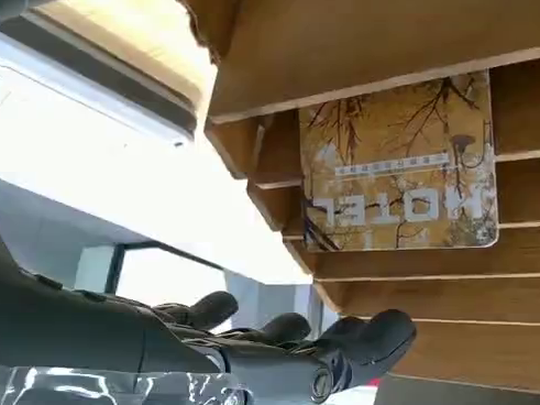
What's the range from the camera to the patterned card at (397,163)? 4.8 in
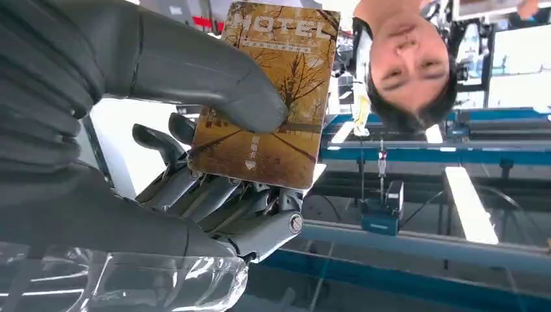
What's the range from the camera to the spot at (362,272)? 79.4 in
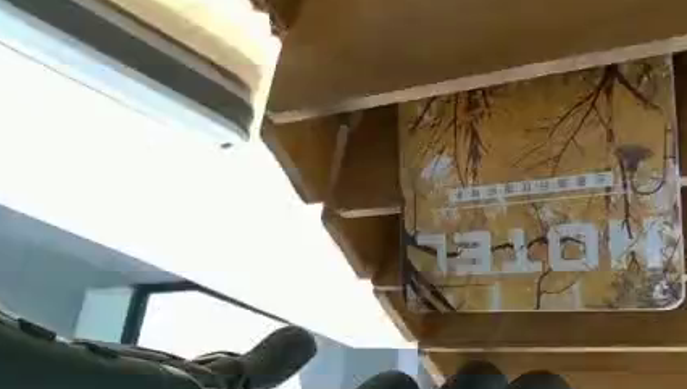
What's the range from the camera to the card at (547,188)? 4.8 in
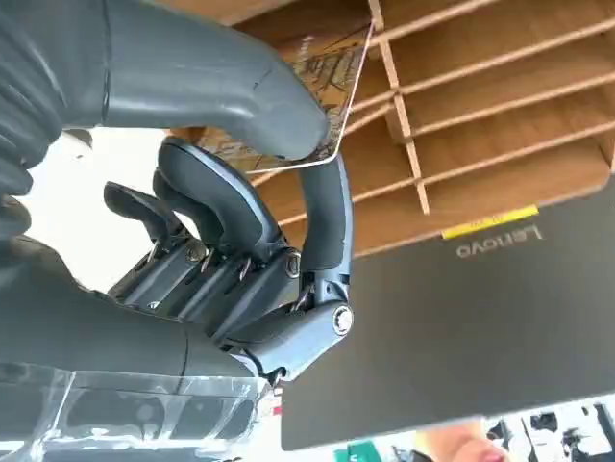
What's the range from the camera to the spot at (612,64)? 6.9 in
